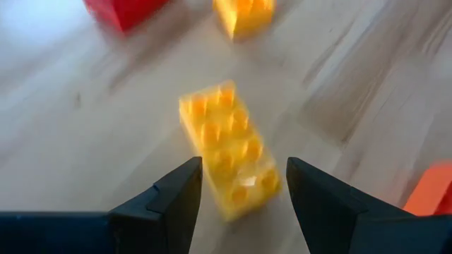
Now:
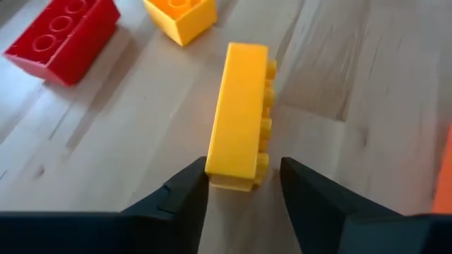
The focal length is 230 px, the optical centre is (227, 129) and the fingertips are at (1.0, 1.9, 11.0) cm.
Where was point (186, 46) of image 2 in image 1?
[235, 40]
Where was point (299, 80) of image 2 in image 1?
[315, 109]
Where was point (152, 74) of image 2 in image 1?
[197, 51]
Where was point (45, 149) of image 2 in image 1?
[87, 81]
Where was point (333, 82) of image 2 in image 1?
[343, 117]
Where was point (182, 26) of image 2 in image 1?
[240, 20]
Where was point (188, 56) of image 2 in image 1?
[231, 49]
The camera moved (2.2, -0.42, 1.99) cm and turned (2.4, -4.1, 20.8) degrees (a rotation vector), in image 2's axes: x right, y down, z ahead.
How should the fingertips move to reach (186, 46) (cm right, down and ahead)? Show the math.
In image 1: (235, 40)
Lens distortion: small
With the camera's turn undone = (235, 40) rotated by (-2.4, 4.1, -20.8) degrees = (221, 51)
Parallax in x = 221 - 186 = 35 px
Pixels from centre = 221 - 227 = -6 px
Depth = (focal length · move right - pixels from centre · move ahead) / parallax = (230 · 2.2 - (-6) · 1.99) / 35 = (506 - (-11.94)) / 35 = 517.94 / 35 = 14.8 cm
Right of the camera = (x - centre x) · depth / focal length = (186 - 227) · 14.8 / 230 = -2.6 cm
Down from the camera = (y - centre y) · depth / focal length = (46 - 129) · 14.8 / 230 = -5.3 cm
Offset = (right, down, depth) - fingertips = (-2.6, -5.3, 14.8) - (1.0, 1.9, 11.0) = (-3.6, -7.2, 3.8) cm
Between the fingers? no
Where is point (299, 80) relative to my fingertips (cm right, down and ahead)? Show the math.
In image 1: (315, 109)
Lens distortion: small
With the camera's turn undone = (315, 109) rotated by (-2.4, 4.1, -20.8) degrees = (322, 84)
Parallax in x = 322 - 299 = 23 px
Pixels from centre = 322 - 227 = 95 px
Depth = (focal length · move right - pixels from centre · move ahead) / parallax = (230 · 2.2 - 95 · 1.99) / 23 = (506 - 189.05) / 23 = 316.95 / 23 = 13.8 cm
Right of the camera = (x - centre x) · depth / focal length = (299 - 227) · 13.8 / 230 = 4.3 cm
Down from the camera = (y - centre y) · depth / focal length = (80 - 129) · 13.8 / 230 = -2.9 cm
Offset = (right, down, depth) - fingertips = (4.3, -2.9, 13.8) - (1.0, 1.9, 11.0) = (3.3, -4.8, 2.8) cm
Between the fingers? no
